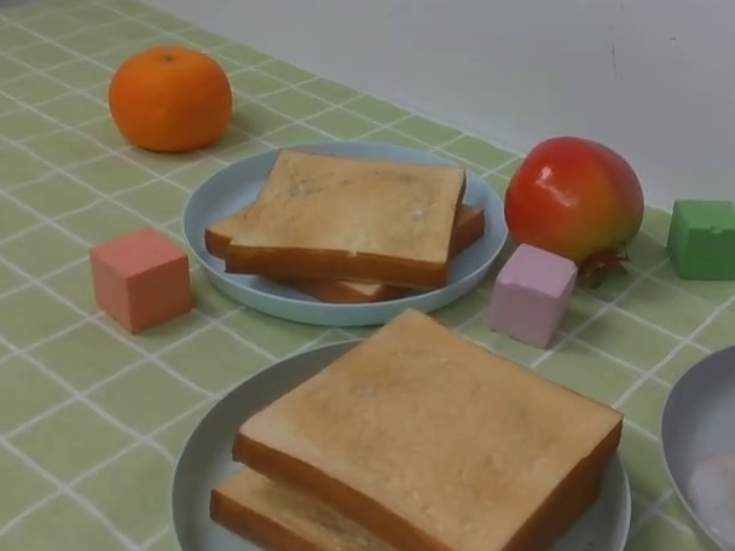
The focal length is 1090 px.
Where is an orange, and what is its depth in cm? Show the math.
Position in the image: (168, 91)
Endpoints: (108, 99), (232, 99)
Size in the image = 232 - 108 = 124 px
Actual size ≈ 7.8 cm
Distance = focal length * actual size / size in the image = 1090 * 7.8 / 124 = 68.6 cm
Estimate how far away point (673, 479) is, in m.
0.476
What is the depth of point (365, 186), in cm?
63.3
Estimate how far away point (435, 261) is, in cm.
56.8
